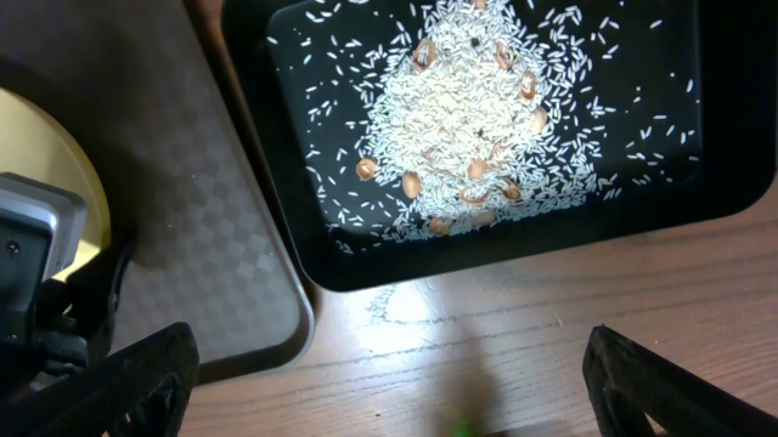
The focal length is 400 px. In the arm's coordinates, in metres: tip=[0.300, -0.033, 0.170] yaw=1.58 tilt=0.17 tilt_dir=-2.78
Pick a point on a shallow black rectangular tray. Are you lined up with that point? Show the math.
Shallow black rectangular tray: at (731, 26)
Going straight down, the gripper lands at: (402, 199)
Error right in the image: about 0.174 m
Error up in the image: about 0.103 m
Image right, in the arm's axes = (cos(yaw), sin(yaw)) = (cos(1.58), sin(1.58)) = (-0.009, 1.000)
Image up, in the arm's axes = (-sin(yaw), cos(yaw)) = (-1.000, -0.009)
Move = error right * image right + error up * image up = 0.174 * (-0.009, 1.000) + 0.103 * (-1.000, -0.009) = (-0.105, 0.173) m
New position = tip + move = (0.300, -0.033) + (-0.105, 0.173) = (0.195, 0.140) m
Length of the move = sqrt((-0.105)^2 + 0.173^2) = 0.202 m
Lined up (within 0.02 m)? 0.202 >= 0.02, so no
